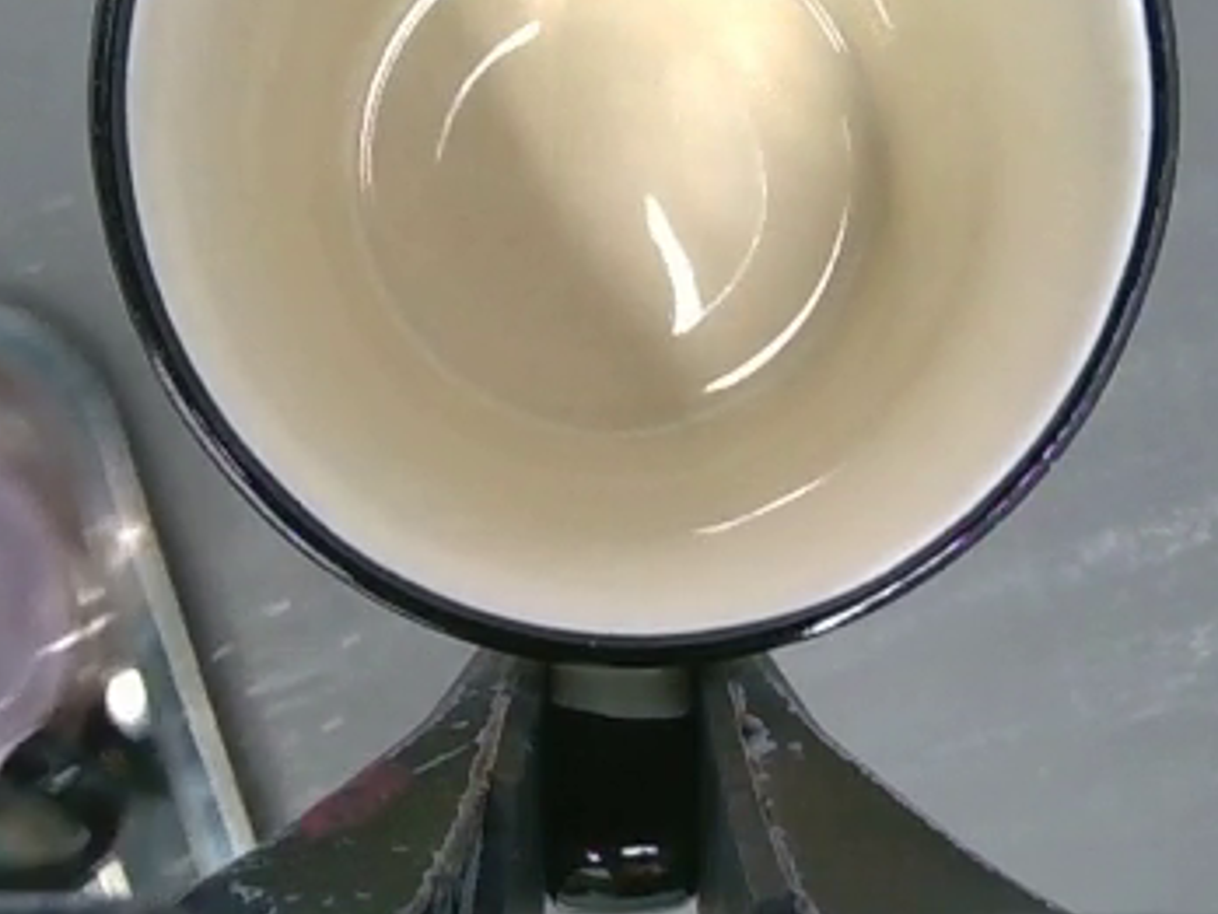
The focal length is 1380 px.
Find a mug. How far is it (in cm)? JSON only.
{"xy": [638, 78], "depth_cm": 15.3}
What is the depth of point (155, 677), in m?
0.31
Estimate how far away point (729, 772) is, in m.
0.10
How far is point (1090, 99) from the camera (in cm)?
12.4
